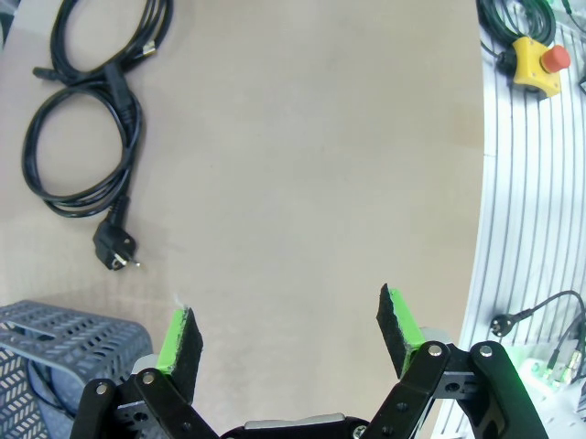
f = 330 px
Find the depth of the spot at pixel (556, 323). Report lengths in mm. Tell me briefly.
Its depth is about 434 millimeters.
Depth reading at the spot at pixel (137, 320)? Report lengths in mm. Tell me briefly.
Looks like 298 millimeters.
Find the distance between the spot at pixel (261, 23) and the camera. Report lengths in mm. Tell me briefly.
Approximately 275 millimeters.
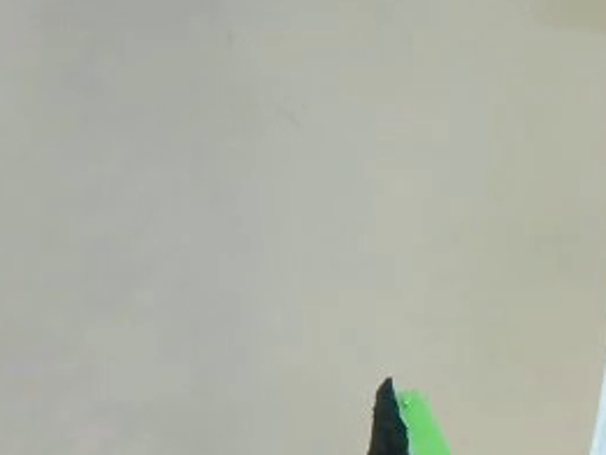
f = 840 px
Find the depth of the spot at pixel (354, 196). Report lengths in mm. Tell me briefly.
Its depth is about 294 millimeters.
Depth reading at the spot at pixel (326, 251)? Report lengths in mm. Tell me briefly.
Looks like 294 millimeters.
Find the distance between the spot at pixel (3, 316) and the camera. Report lengths in mm. Tell me briefly.
Approximately 278 millimeters.
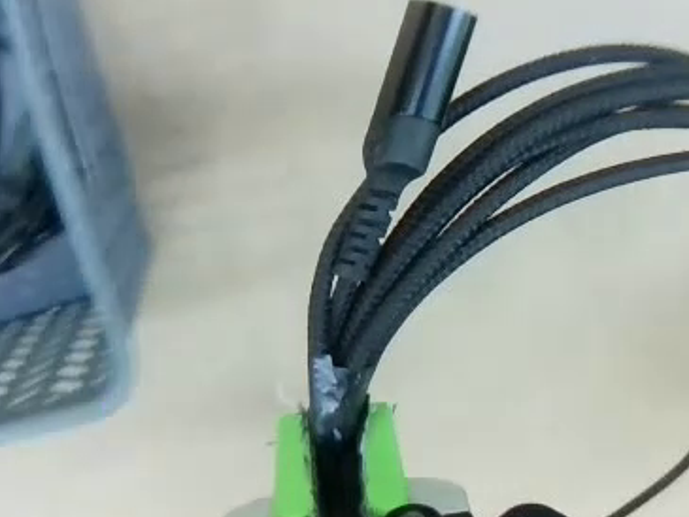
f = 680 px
Find the depth of the spot at pixel (423, 419). Report lengths in mm. Tell me briefly.
Its depth is about 379 millimeters.
Depth reading at the spot at pixel (444, 197)? Report lengths in mm. Tell me briefly.
Looks like 129 millimeters.
Find the distance between the spot at pixel (225, 470) and the camera. Report lengths in mm. Tell me briefly.
Approximately 376 millimeters.
